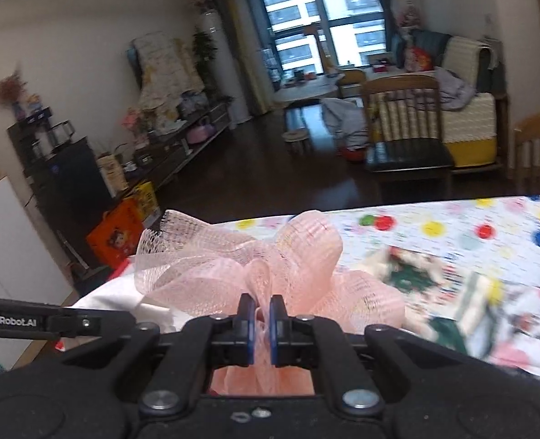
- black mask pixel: not in this picture
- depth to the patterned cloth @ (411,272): 0.44 m
